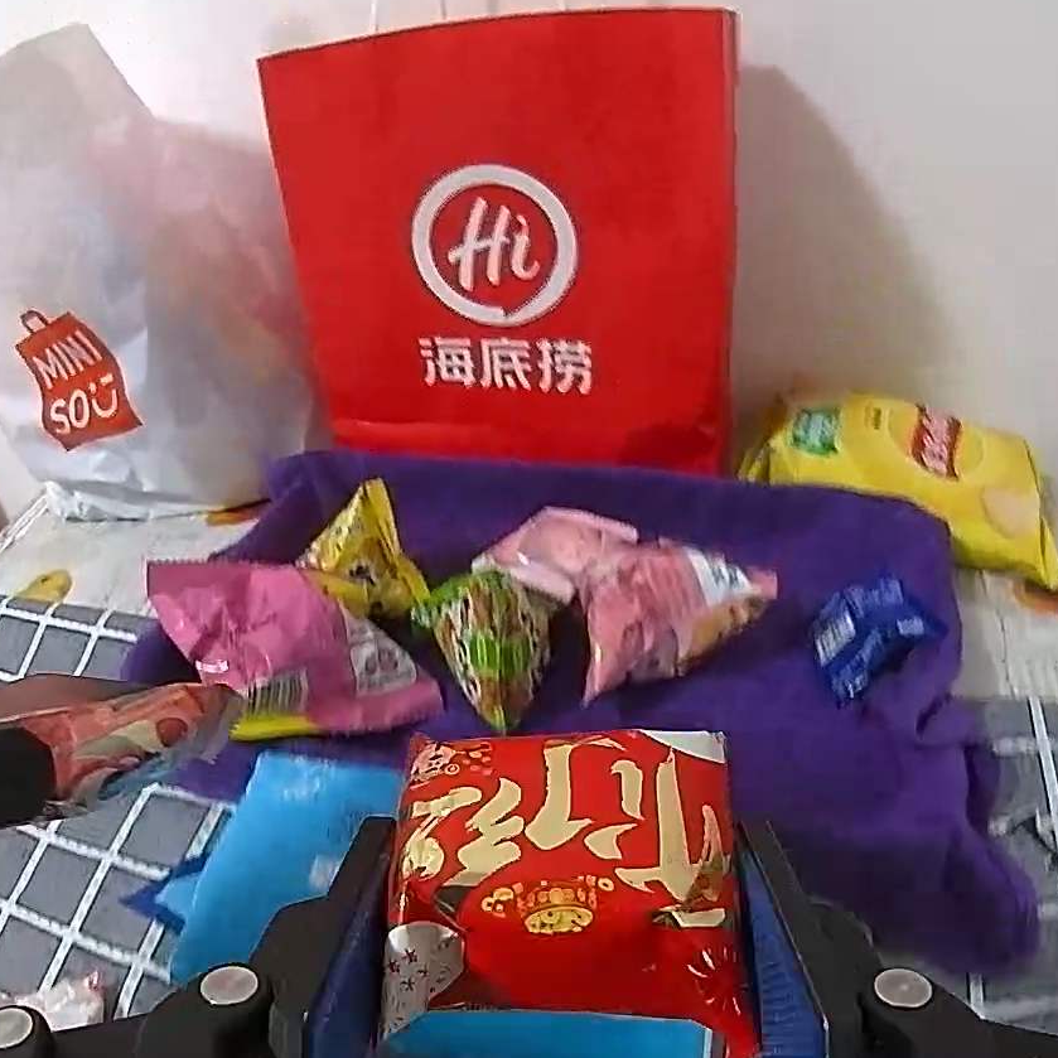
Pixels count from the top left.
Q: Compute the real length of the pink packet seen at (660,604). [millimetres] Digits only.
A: 78
